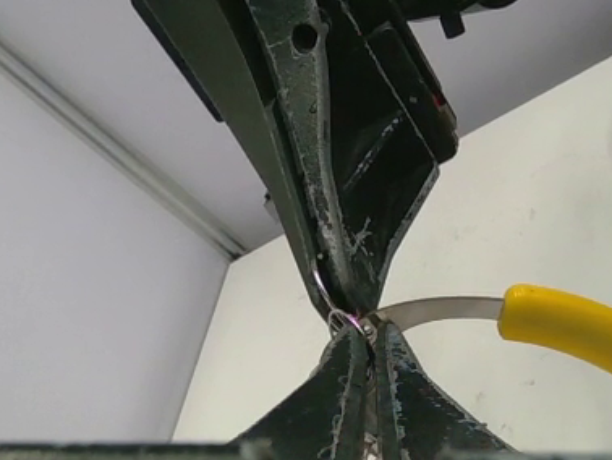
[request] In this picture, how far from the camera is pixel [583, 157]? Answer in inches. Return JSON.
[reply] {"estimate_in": 25.1}
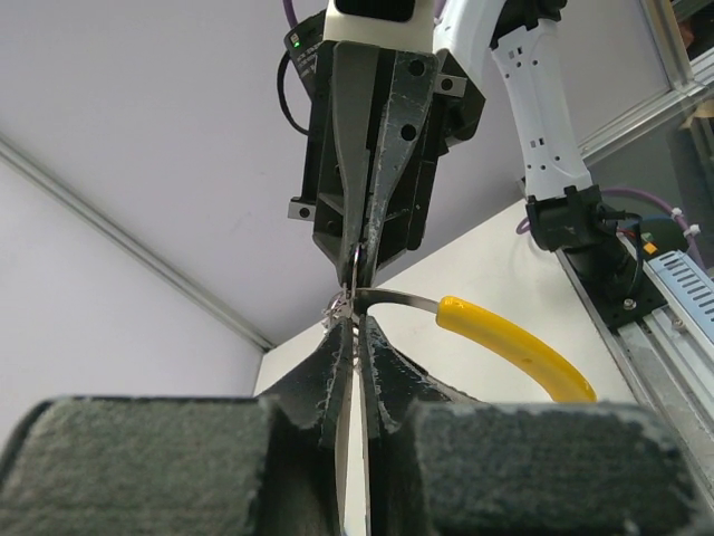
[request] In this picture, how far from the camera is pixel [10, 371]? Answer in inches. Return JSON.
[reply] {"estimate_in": 26.0}
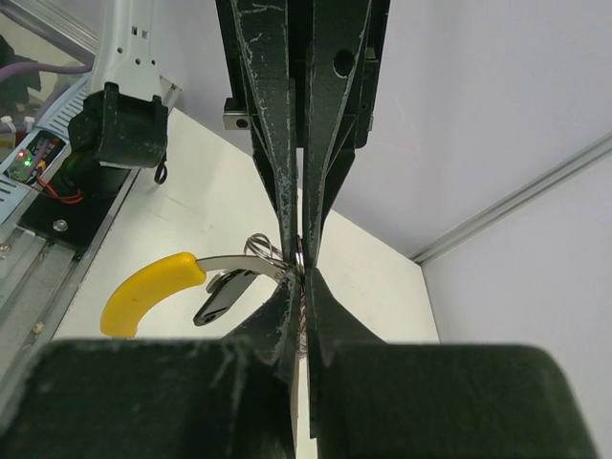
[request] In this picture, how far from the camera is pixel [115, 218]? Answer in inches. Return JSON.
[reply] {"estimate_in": 18.3}
